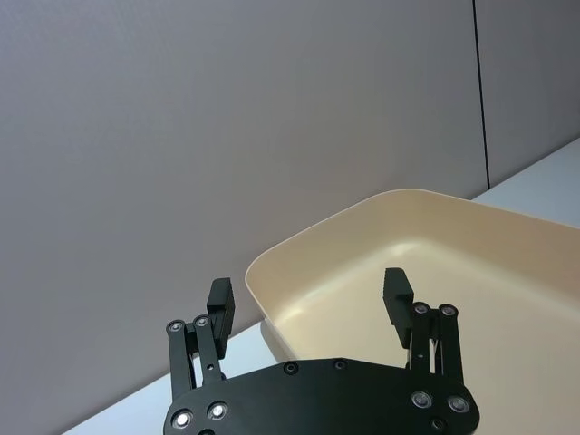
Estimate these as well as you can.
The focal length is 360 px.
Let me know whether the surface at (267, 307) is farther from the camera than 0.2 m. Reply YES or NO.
YES.

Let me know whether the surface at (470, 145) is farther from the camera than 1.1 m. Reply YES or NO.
NO.

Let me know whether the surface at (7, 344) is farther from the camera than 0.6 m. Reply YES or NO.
NO.

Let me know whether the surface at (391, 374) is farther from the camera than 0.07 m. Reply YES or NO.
YES.

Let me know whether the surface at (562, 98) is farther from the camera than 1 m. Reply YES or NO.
NO.

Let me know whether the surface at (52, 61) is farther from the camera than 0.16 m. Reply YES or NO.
YES.

